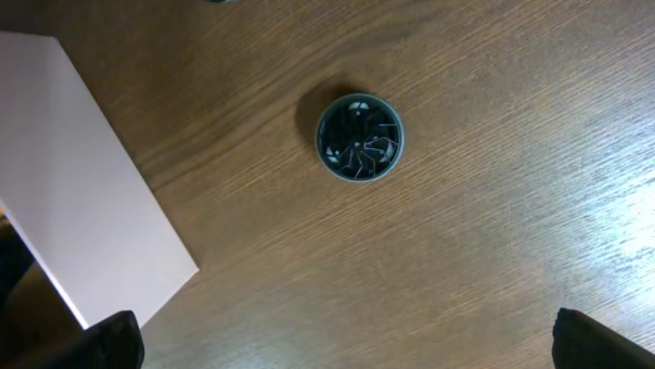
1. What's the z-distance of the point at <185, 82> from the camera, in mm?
270 mm.
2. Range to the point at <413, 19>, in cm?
24 cm.
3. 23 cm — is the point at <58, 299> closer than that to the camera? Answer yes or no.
No.
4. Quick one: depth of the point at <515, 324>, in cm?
28 cm.
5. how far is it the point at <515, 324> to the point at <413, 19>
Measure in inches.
8 in.
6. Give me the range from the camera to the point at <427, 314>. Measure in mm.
287 mm.
